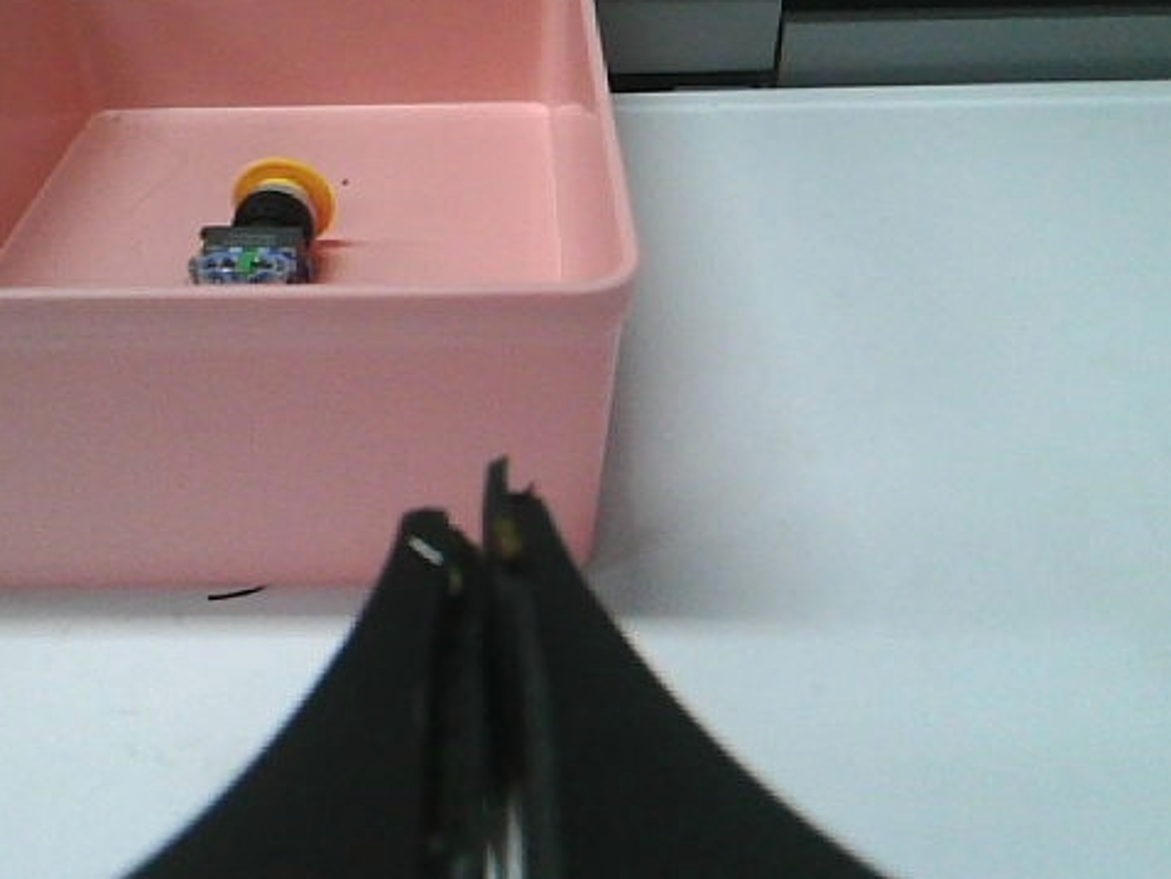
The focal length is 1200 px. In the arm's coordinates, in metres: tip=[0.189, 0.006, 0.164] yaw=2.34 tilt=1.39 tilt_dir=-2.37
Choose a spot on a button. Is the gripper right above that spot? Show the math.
Button: pixel (263, 224)
Where the gripper would land: below the picture
Offset right in the picture ≈ -0.079 m
Offset up in the picture ≈ 0.295 m
Picture right, in the arm's axes = (cos(yaw), sin(yaw)) = (cos(2.34), sin(2.34)) = (-0.696, 0.718)
Picture up, in the arm's axes = (-sin(yaw), cos(yaw)) = (-0.718, -0.696)
Move = offset right × picture right + offset up × picture up = -0.079 × (-0.696, 0.718) + 0.295 × (-0.718, -0.696) = (-0.157, -0.262) m
Target = tip + move = (0.189, 0.006) + (-0.157, -0.262) = (0.032, -0.256) m
Distance to move = √((-0.157)² + (-0.262)²) = 0.305 m
Lined up (within 0.02 m)? 0.305 ≥ 0.02, so no
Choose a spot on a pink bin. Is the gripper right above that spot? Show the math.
Pink bin: pixel (172, 419)
Where the gripper would land: below the picture
Offset right in the picture ≈ -0.075 m
Offset up in the picture ≈ 0.144 m
Picture right, in the arm's axes = (cos(yaw), sin(yaw)) = (cos(2.34), sin(2.34)) = (-0.696, 0.718)
Picture up, in the arm's axes = (-sin(yaw), cos(yaw)) = (-0.718, -0.696)
Move = offset right × picture right + offset up × picture up = -0.075 × (-0.696, 0.718) + 0.144 × (-0.718, -0.696) = (-0.051, -0.154) m
Target = tip + move = (0.189, 0.006) + (-0.051, -0.154) = (0.138, -0.148) m
Distance to move = √((-0.051)² + (-0.154)²) = 0.162 m
Lined up (within 0.02 m)? 0.162 ≥ 0.02, so no
